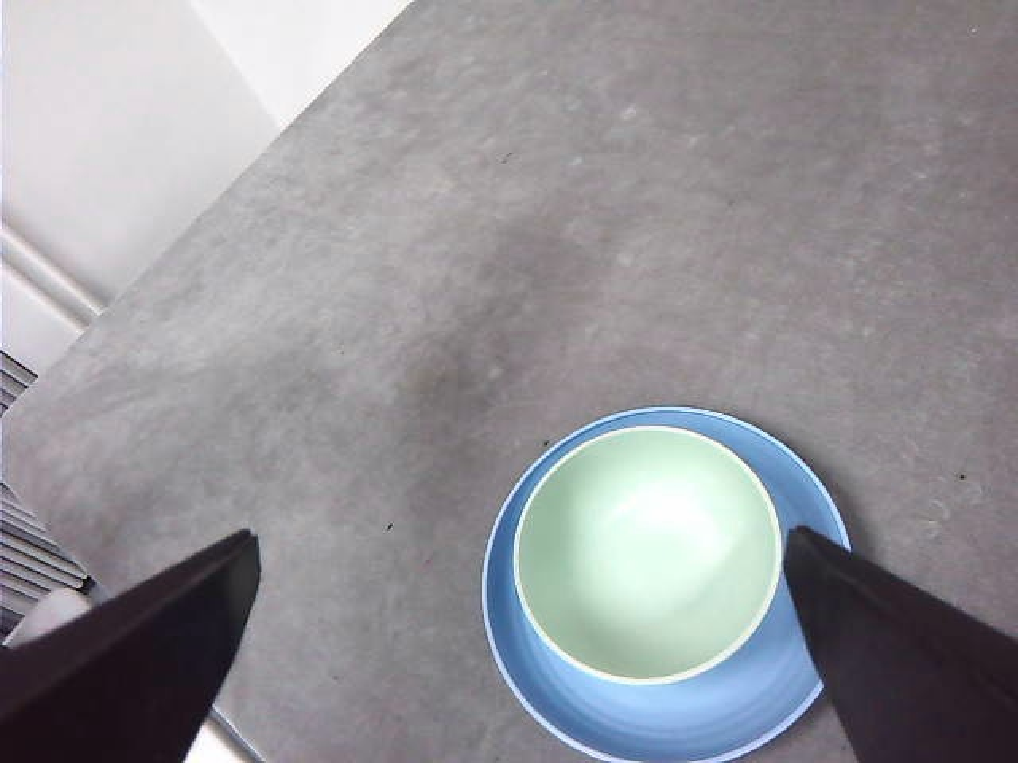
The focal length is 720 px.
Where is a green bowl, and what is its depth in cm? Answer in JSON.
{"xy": [648, 547], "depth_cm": 41.9}
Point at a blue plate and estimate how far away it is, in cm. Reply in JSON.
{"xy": [711, 716], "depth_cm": 35.8}
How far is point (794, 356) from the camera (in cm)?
46.1
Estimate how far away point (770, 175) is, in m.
0.556
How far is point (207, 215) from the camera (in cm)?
81.2
